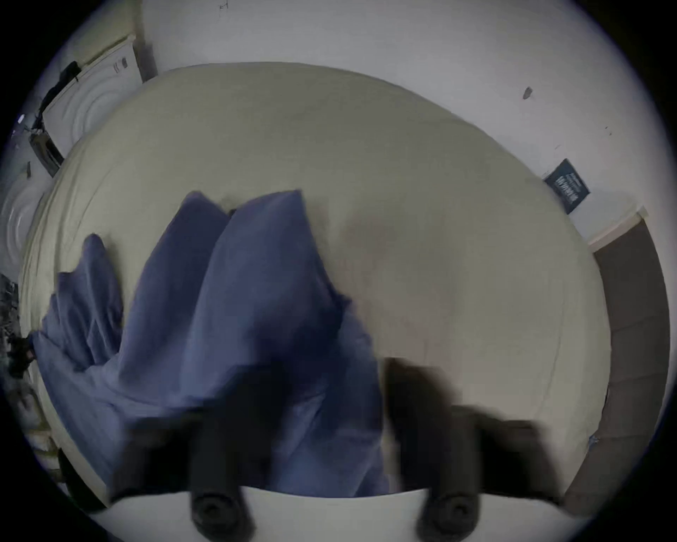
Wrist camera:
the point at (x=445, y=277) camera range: 14.6 centimetres.
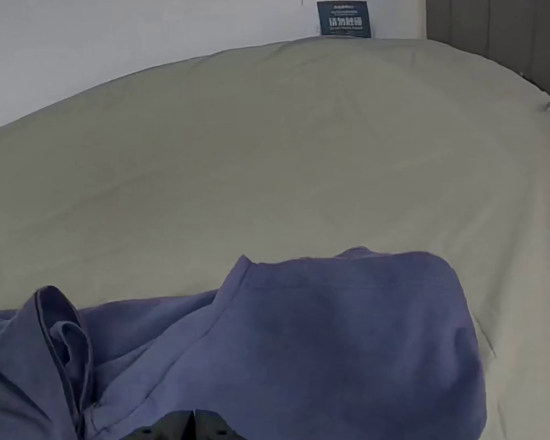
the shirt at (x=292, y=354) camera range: 14.6 centimetres.
